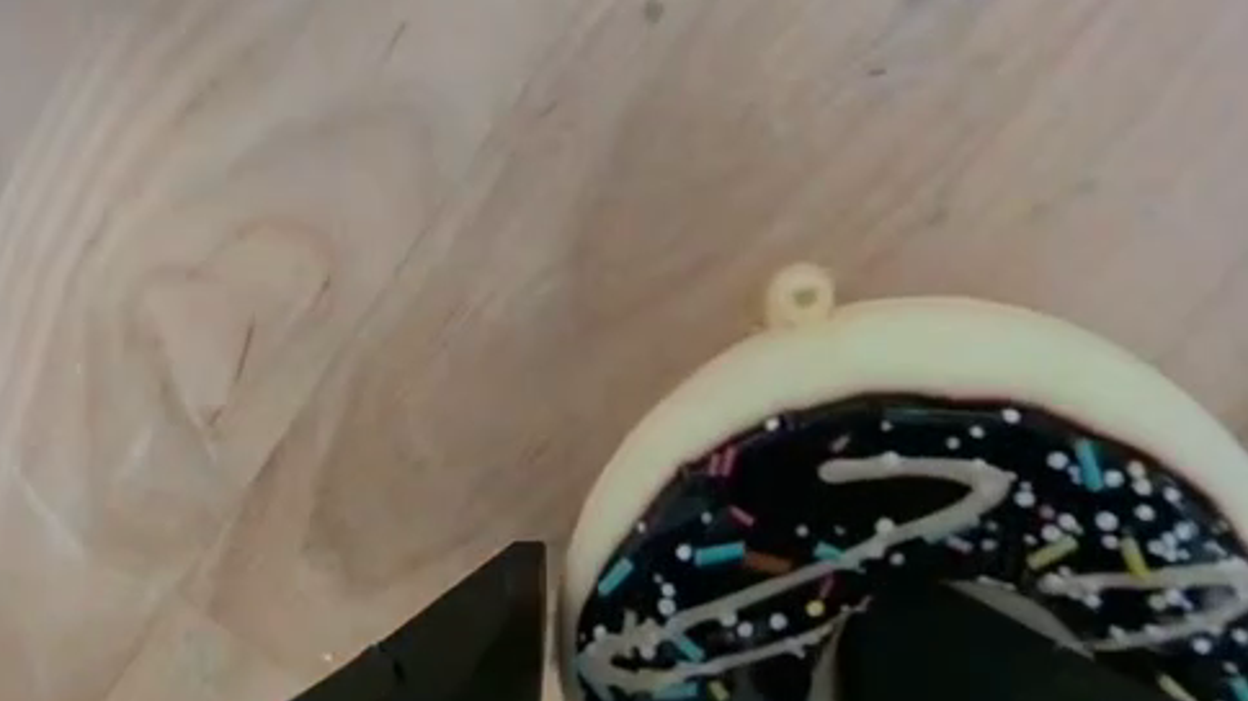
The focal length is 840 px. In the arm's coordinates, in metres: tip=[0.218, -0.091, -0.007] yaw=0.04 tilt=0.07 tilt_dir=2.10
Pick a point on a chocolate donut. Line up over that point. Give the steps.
Chocolate donut: at (950, 537)
Where the gripper would land: (682, 569)
Gap right in the image ≈ 0.025 m
Gap up in the image ≈ 0.015 m
Image right, in the arm's axes = (cos(yaw), sin(yaw)) = (cos(0.04), sin(0.04)) = (0.999, 0.040)
Image up, in the arm's axes = (-sin(yaw), cos(yaw)) = (-0.040, 0.999)
Move = gap right × image right + gap up × image up = 0.025 × (0.999, 0.040) + 0.015 × (-0.040, 0.999) = (0.024, 0.016) m
Goal = tip + move = (0.218, -0.091) + (0.024, 0.016) = (0.242, -0.075) m
Distance to move = √(0.024² + 0.016²) = 0.029 m
Lined up already (within 0.02 m)? 0.029 ≥ 0.02, so no
